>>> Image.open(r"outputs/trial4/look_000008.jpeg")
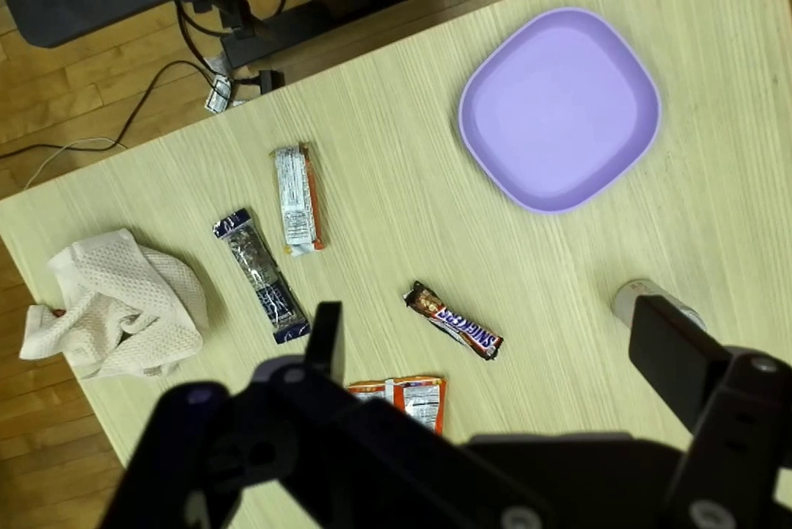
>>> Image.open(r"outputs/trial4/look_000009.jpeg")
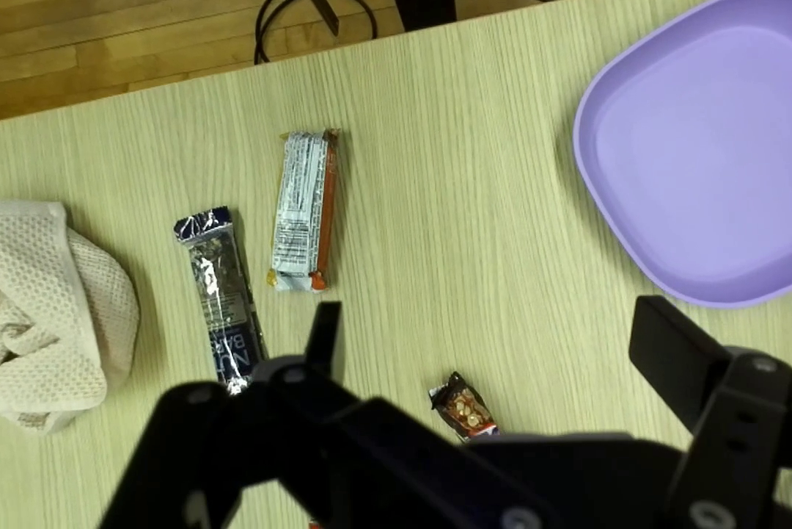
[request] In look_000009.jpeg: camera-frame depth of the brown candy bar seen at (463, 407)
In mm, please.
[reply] Approximately 381 millimeters
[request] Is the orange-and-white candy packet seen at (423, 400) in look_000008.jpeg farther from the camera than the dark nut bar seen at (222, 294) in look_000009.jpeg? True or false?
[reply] True
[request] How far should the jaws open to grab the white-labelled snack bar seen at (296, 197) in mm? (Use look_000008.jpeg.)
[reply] Approximately 41 millimeters
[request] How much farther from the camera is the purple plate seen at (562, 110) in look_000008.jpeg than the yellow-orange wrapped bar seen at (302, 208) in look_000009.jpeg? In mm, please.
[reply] 186 millimeters
